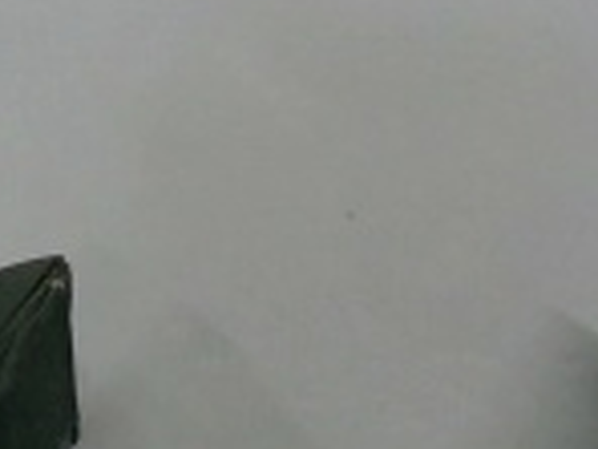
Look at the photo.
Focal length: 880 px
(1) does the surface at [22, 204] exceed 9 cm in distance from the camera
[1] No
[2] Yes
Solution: [2] Yes
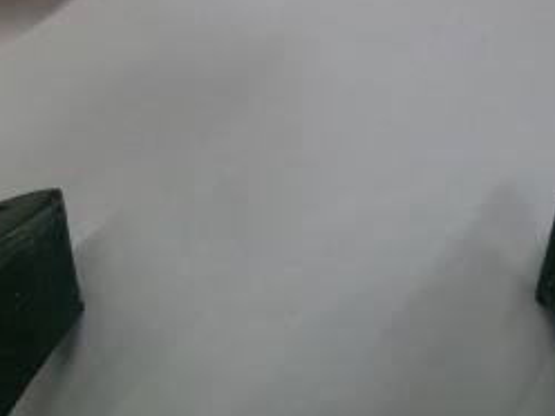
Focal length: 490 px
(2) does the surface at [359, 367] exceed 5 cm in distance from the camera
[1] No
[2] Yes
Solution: [2] Yes
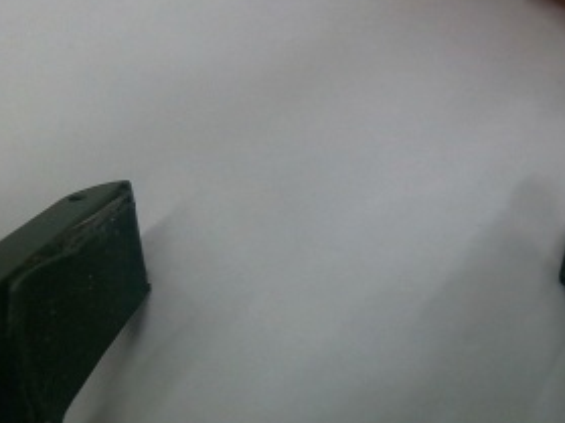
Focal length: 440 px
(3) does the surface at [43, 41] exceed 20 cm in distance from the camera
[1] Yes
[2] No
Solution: [2] No
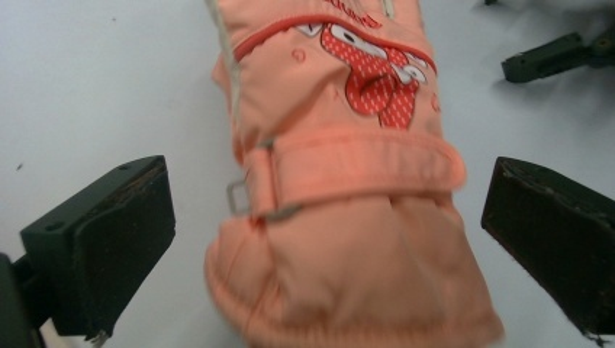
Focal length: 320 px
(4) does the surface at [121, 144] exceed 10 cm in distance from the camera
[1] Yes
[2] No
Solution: [1] Yes
